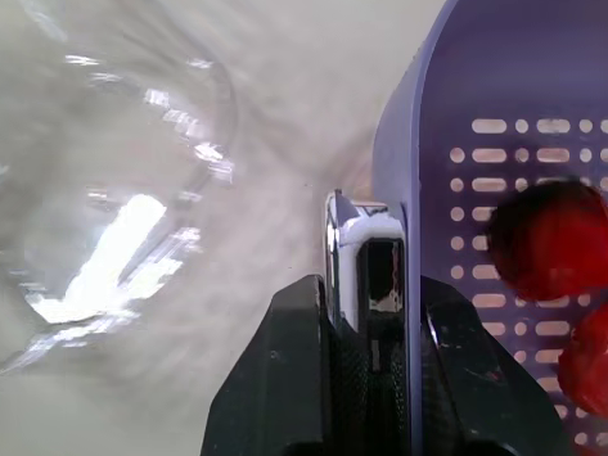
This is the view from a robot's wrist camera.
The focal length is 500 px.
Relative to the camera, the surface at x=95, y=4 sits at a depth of 28.4 centimetres.
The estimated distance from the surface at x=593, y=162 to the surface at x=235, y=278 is 15.8 centimetres.
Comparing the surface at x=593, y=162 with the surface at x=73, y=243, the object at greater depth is the surface at x=73, y=243.
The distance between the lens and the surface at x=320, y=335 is 6.9 centimetres.
